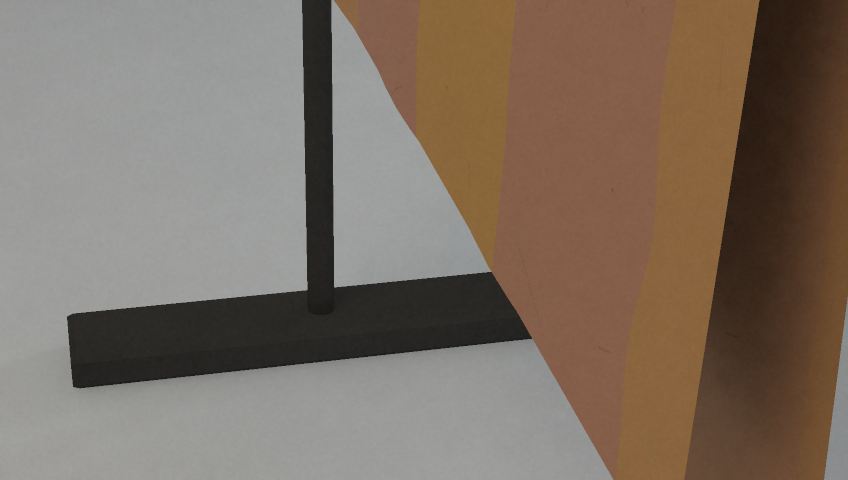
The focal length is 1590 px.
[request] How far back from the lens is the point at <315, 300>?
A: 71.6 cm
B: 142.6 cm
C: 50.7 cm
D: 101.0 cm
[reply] C: 50.7 cm
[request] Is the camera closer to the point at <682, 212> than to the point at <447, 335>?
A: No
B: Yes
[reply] B: Yes
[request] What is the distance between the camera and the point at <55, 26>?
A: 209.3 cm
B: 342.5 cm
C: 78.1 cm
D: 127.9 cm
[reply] C: 78.1 cm
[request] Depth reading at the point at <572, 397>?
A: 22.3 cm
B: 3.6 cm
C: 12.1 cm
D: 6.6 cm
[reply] A: 22.3 cm
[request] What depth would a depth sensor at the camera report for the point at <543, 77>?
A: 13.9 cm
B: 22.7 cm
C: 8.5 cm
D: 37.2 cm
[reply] B: 22.7 cm
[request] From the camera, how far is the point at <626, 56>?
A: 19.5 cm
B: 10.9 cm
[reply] A: 19.5 cm
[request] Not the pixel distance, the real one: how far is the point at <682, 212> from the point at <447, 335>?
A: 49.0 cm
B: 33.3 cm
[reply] B: 33.3 cm
